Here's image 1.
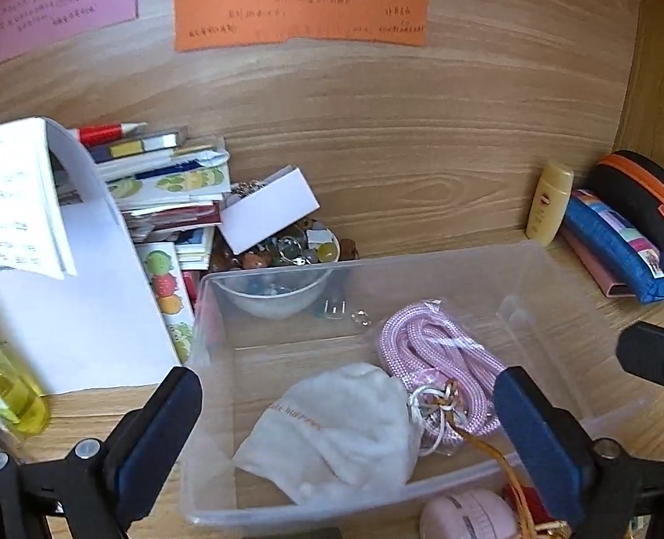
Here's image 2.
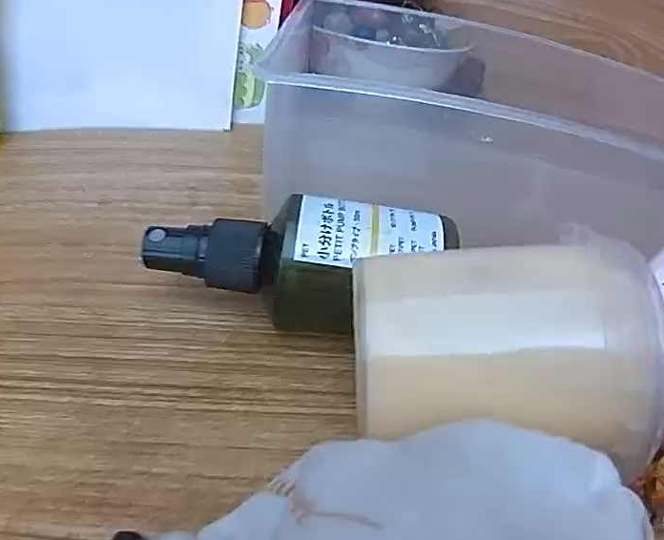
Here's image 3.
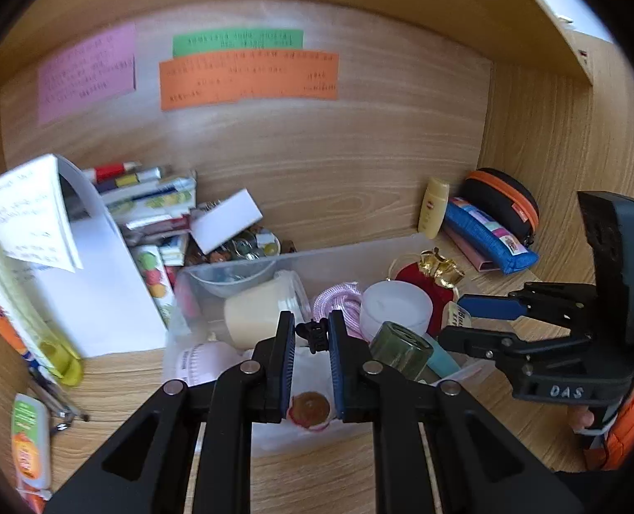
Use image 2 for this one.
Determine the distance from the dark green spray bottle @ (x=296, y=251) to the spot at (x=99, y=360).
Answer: around 68 mm
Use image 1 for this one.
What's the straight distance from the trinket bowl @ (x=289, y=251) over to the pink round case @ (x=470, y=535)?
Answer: around 224 mm
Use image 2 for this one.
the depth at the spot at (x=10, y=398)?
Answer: around 149 mm
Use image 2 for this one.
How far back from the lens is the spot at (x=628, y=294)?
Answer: around 113 mm
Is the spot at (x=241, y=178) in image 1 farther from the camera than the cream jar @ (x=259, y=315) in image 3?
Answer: yes
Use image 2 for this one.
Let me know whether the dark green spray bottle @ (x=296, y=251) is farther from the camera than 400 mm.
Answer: no
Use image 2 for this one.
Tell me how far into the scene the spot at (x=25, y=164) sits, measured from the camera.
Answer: around 266 mm
